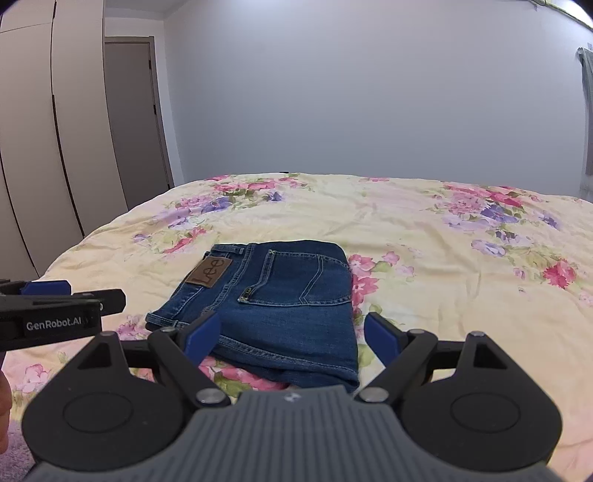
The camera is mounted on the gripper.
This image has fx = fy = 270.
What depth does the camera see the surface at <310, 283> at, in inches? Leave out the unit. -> 16.0
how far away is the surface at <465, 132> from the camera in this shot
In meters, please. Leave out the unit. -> 1.539
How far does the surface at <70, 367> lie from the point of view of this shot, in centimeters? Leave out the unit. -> 5.4
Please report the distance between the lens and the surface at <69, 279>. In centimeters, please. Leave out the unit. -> 46.6
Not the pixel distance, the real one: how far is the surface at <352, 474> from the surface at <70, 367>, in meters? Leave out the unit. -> 0.076
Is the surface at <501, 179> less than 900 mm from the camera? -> no
